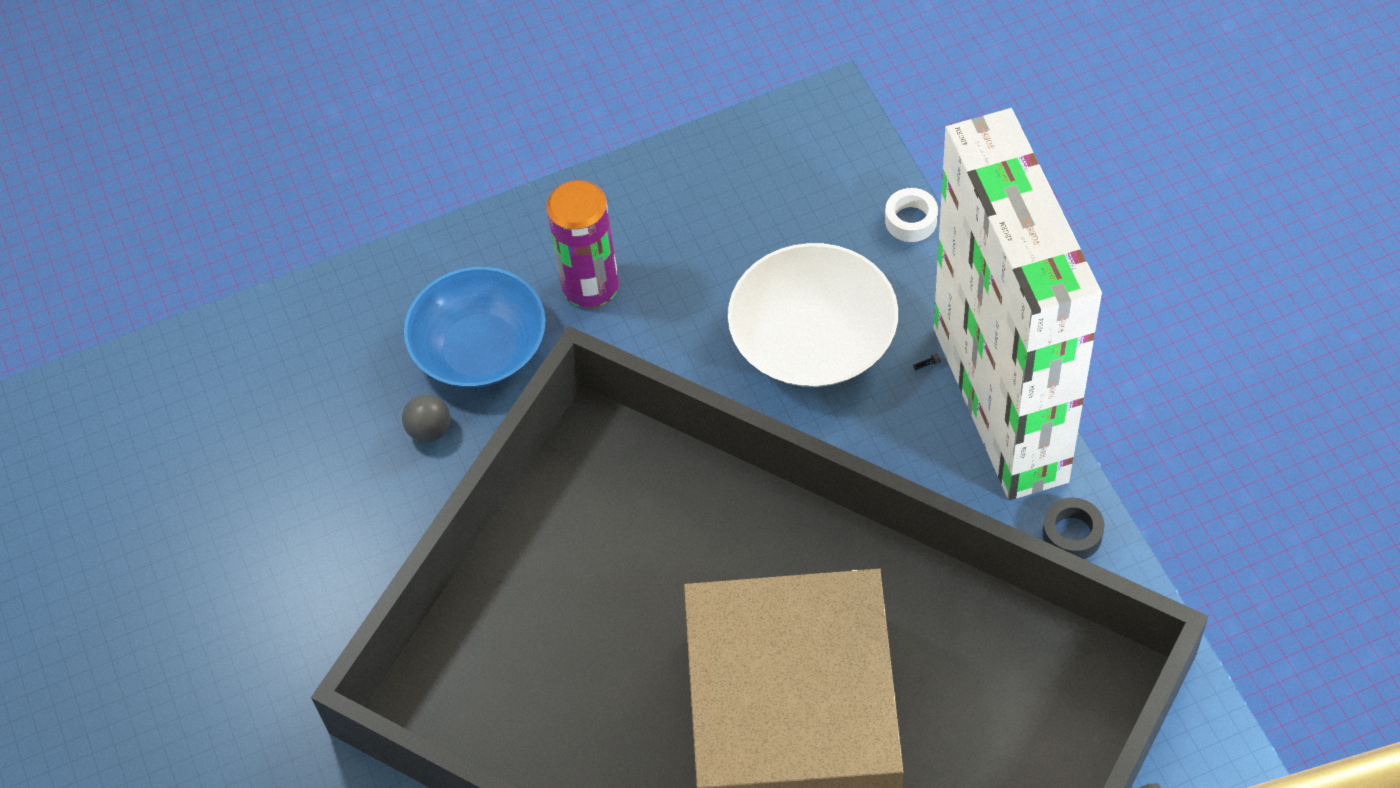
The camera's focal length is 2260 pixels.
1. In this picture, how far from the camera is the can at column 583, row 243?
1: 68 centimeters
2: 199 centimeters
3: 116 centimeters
2
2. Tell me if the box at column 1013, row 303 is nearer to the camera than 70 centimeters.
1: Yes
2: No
2
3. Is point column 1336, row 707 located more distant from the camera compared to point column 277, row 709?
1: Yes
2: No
1
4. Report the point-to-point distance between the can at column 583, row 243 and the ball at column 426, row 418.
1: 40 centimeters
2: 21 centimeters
2
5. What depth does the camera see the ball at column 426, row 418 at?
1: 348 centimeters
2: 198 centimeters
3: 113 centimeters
2
